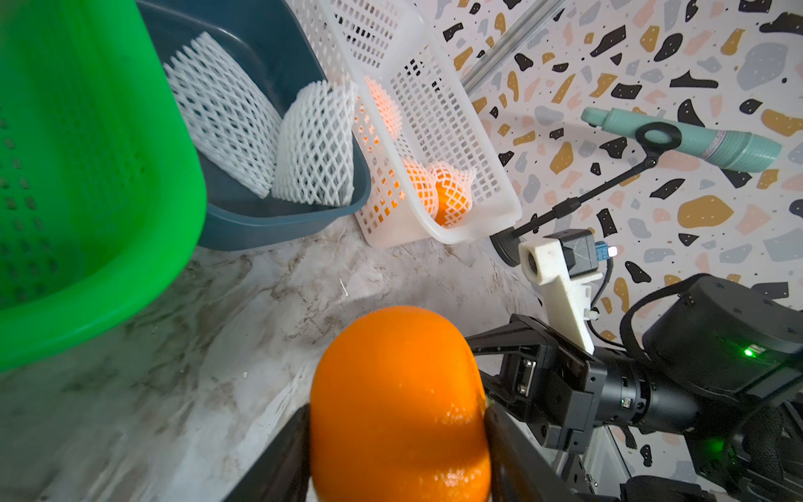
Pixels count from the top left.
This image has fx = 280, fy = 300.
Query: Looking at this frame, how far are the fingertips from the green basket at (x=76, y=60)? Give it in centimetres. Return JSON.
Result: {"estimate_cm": 21.0}
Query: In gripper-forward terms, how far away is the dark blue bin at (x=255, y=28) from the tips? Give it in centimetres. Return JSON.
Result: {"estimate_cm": 28.2}
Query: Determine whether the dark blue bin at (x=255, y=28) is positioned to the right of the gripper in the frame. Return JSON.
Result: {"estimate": false}
